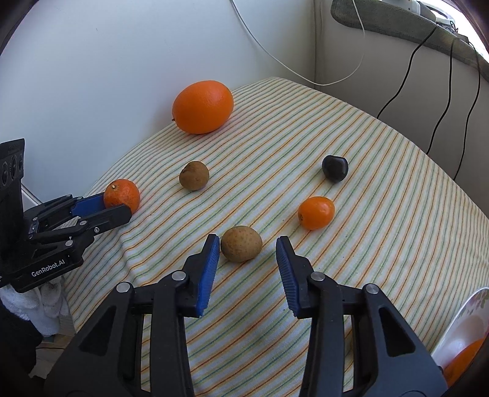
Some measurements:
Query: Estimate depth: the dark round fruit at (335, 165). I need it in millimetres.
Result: around 147 millimetres
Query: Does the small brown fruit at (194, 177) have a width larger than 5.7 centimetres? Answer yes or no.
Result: no
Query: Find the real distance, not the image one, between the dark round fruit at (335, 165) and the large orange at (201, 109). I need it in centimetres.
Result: around 14.8 centimetres
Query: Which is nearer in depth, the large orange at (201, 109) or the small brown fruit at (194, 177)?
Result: the small brown fruit
